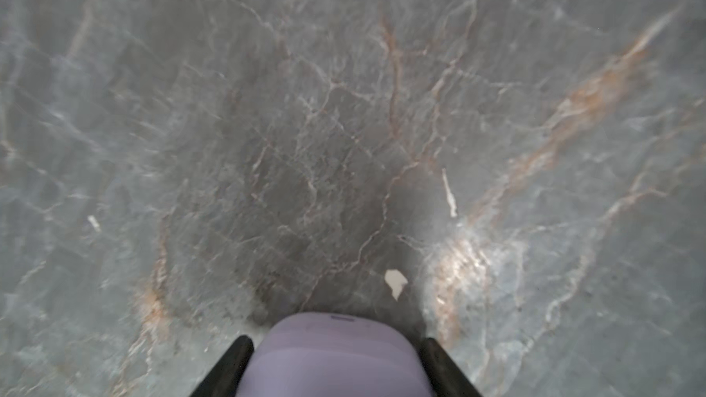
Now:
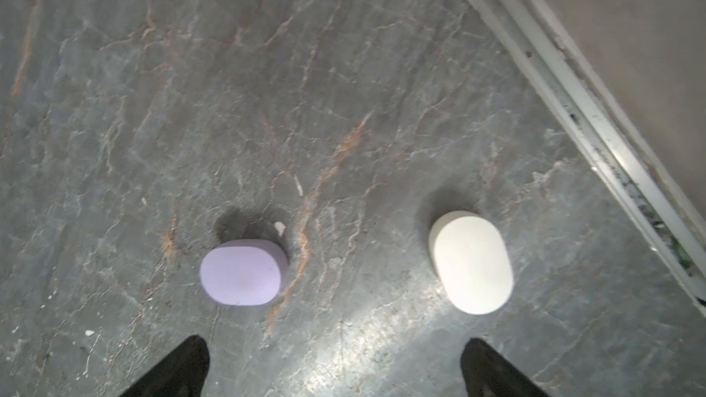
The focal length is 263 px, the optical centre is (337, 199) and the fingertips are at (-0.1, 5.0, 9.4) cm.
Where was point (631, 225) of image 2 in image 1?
out of view
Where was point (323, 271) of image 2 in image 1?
[479, 364]
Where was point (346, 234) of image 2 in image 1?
[543, 298]
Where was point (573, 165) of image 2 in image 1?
out of view
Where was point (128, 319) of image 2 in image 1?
out of view
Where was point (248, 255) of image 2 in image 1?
[356, 363]
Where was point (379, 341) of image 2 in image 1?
out of view
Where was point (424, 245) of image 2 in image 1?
out of view
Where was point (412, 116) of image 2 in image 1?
out of view
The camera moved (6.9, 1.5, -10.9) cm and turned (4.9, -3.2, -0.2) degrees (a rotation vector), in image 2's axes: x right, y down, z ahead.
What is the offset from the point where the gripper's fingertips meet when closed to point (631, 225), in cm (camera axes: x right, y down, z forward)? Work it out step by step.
In image 1: out of view, so can't triangulate
Depth by eye: about 16.5 cm
Right of the camera = (x - centre x) * depth / focal length = (631 - 337) * 16.5 / 263 = 18.4 cm
Down from the camera = (y - centre y) * depth / focal length = (225 - 199) * 16.5 / 263 = 1.6 cm
From the fingertips = (right, down, depth) - fingertips = (18.4, 1.6, 16.5) - (-0.1, 5.0, 9.4) = (18.5, -3.4, 7.1) cm
Is that point where the fingertips would close? no
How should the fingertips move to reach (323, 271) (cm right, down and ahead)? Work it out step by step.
In image 1: (479, 364)
Lens distortion: small
Corrected for the turn = (479, 364) rotated by (-4.9, 3.2, 0.2) degrees = (508, 404)
Disparity in x = 508 - 323 = 185 px
Pixels from centre = 508 - 337 = 171 px
Depth = (focal length * move right - pixels from centre * move ahead) / disparity = (263 * 6.9 - 171 * (-10.9)) / 185 = (1814.7 - (-1863.9)) / 185 = 3678.6 / 185 = 19.9 cm
Right of the camera: about -1.0 cm
Down from the camera: about 5.1 cm
From the fingertips = (right, down, depth) - fingertips = (-1.0, 5.1, 19.9) - (-0.1, 5.0, 9.4) = (-0.9, 0.1, 10.5) cm
Is that point where the fingertips would close? no
